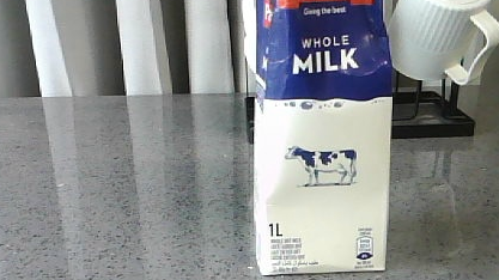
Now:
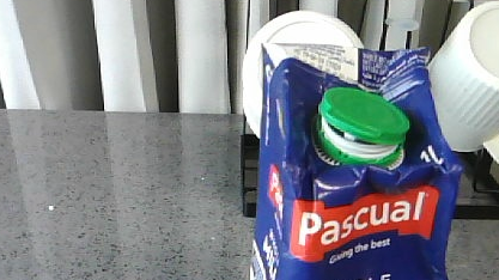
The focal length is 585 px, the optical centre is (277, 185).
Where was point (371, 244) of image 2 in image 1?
[332, 9]
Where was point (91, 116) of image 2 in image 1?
[116, 98]
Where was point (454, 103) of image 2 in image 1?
[415, 29]
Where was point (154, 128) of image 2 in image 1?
[170, 101]
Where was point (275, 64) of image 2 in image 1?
out of view
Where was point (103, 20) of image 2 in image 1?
[125, 14]
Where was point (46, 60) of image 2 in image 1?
[77, 52]
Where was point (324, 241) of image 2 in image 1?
out of view
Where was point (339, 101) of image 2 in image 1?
out of view
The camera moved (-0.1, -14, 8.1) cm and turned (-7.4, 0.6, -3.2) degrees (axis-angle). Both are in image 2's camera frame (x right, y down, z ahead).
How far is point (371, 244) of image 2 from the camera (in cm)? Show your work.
In image 1: (332, 9)
Lens distortion: small
Without the rotation = (332, 9) rotated by (7.4, -0.6, 3.2) degrees = (341, -74)
Disparity in y = -74 - 244 = -318 px
Pixels from centre = -74 - 185 = -259 px
Depth = (focal length * move down - pixels from centre * move ahead) / disparity = (585 * (-14) - (-259) * 8.1) / (-318) = (-8190 - (-2097.9)) / (-318) = -6092.1 / (-318) = 19.2 cm
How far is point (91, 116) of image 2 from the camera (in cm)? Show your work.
In image 1: (116, 98)
Lens distortion: small
Without the rotation = (116, 98) rotated by (7.4, -0.6, 3.2) degrees = (112, 9)
Disparity in y = 9 - 116 = -107 px
Pixels from centre = 9 - 185 = -176 px
Depth = (focal length * move down - pixels from centre * move ahead) / disparity = (585 * (-14) - (-176) * 8.1) / (-107) = (-8190 - (-1425.6)) / (-107) = -6764.4 / (-107) = 63.2 cm
